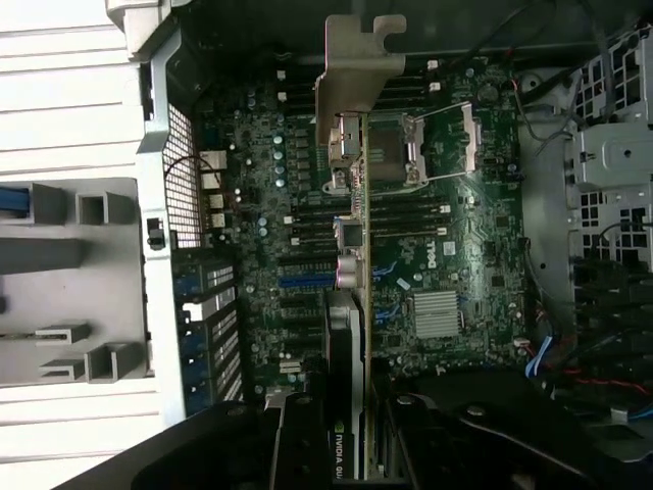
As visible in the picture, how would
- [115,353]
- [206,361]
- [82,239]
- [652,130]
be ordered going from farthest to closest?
[82,239], [115,353], [652,130], [206,361]

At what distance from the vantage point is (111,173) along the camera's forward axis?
411mm

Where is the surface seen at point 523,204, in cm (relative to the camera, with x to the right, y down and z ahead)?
(20.2, -4.6, 40.7)

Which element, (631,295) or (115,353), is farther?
(115,353)

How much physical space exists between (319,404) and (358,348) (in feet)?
0.108

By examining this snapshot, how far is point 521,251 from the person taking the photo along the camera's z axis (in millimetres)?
394

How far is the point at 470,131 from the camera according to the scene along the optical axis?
1.108ft

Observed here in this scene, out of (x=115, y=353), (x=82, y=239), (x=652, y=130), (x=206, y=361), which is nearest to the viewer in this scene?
(x=206, y=361)

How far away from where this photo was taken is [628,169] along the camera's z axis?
31.3 centimetres

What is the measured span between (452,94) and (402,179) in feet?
0.317

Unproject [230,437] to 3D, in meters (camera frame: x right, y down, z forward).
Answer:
(-0.022, 0.043, 0.092)

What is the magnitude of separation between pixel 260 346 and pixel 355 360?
278mm

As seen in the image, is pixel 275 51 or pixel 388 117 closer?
pixel 275 51

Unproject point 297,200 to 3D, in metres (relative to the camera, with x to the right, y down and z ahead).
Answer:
(-0.027, -0.048, 0.391)

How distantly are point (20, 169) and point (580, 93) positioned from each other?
0.571 meters

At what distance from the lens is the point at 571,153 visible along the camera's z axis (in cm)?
40.6

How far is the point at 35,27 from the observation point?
1.335ft

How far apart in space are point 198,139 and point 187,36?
0.363 ft

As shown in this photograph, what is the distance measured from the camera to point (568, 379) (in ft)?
1.148

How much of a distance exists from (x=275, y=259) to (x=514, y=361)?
0.258 metres

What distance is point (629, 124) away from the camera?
313mm

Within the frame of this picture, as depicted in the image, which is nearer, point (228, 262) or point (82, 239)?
point (228, 262)

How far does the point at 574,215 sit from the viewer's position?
40.6 cm
